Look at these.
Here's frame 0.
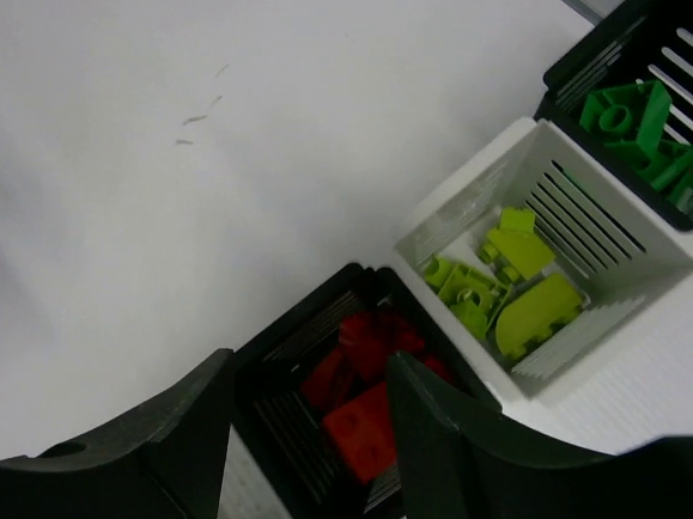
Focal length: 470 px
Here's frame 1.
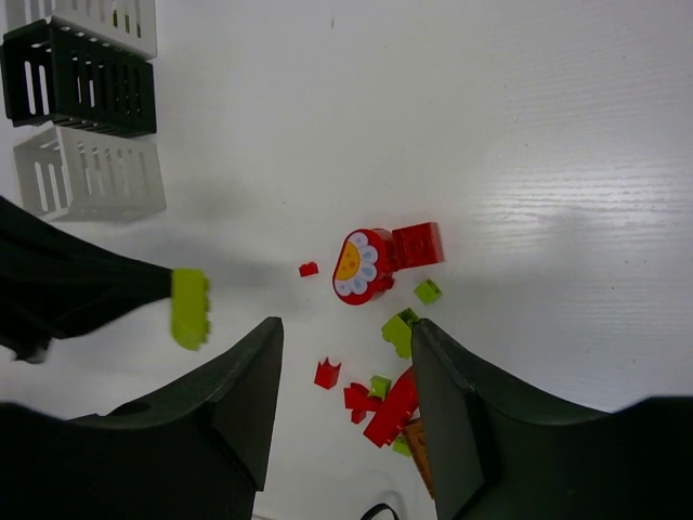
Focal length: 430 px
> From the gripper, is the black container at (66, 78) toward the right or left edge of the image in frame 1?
left
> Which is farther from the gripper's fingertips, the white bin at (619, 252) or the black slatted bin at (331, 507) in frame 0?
the white bin
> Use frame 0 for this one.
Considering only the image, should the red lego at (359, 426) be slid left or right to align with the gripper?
left
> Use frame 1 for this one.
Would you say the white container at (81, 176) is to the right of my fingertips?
no
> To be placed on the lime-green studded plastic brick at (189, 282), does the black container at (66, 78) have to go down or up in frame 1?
down
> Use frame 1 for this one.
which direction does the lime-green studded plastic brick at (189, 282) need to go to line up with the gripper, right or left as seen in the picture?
right
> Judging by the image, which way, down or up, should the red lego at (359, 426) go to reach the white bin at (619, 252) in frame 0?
up
